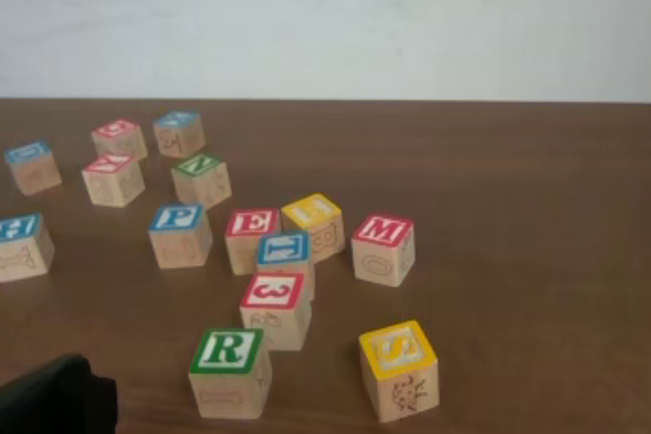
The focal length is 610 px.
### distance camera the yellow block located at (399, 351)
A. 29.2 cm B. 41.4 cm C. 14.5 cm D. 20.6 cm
A.

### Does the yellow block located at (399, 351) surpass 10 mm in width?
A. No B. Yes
B.

